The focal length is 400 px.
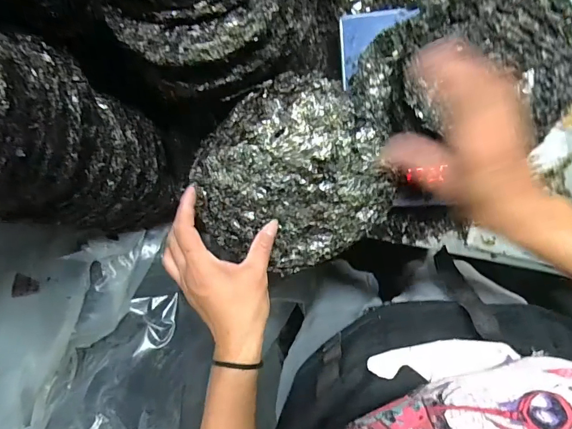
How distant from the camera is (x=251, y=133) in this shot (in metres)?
0.429

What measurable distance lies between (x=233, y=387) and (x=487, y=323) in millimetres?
234

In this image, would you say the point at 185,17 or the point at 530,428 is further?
the point at 185,17

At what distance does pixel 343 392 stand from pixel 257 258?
0.145m

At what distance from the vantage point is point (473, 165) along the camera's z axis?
31.9 cm

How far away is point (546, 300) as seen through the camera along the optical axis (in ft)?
2.177

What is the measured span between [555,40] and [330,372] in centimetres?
45.0

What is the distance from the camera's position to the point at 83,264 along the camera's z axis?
0.749 m

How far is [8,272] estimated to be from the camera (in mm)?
704

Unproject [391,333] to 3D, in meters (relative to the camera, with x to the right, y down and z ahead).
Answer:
(0.100, 0.113, 0.381)

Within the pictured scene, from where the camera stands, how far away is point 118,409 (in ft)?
2.700

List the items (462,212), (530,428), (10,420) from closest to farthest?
1. (530,428)
2. (462,212)
3. (10,420)

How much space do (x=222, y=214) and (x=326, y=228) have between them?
4.47 inches

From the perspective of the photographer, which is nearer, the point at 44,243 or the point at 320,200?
the point at 320,200

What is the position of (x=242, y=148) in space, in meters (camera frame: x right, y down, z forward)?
(-0.046, -0.070, 0.427)

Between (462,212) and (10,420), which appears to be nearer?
(462,212)

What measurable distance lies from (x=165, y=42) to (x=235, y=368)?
33.0 centimetres

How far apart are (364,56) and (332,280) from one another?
1.528ft

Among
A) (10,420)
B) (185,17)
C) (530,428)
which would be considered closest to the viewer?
(530,428)

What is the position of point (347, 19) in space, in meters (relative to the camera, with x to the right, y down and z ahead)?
(0.092, -0.291, 0.601)

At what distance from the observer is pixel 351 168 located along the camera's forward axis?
433 millimetres

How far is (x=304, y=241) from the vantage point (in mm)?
440

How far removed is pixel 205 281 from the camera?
36.9 cm
